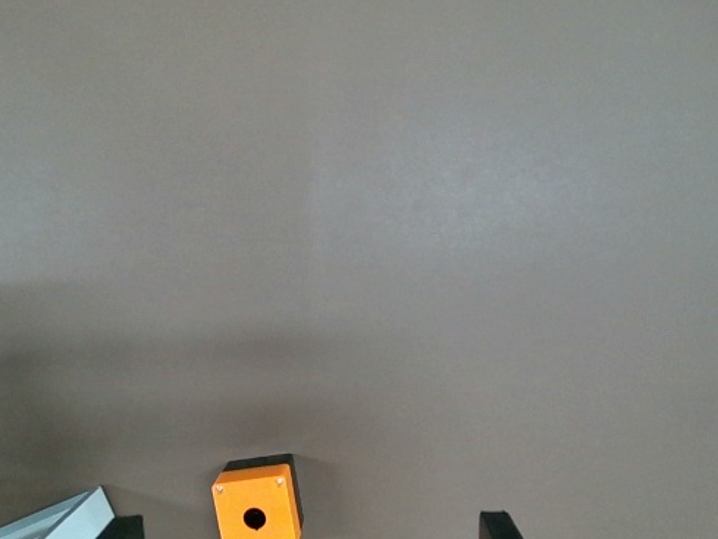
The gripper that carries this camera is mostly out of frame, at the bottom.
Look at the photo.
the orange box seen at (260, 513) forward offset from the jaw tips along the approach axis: 38 cm
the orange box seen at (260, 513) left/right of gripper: Left
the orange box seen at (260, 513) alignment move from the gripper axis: 7 cm to the left, 18 cm down
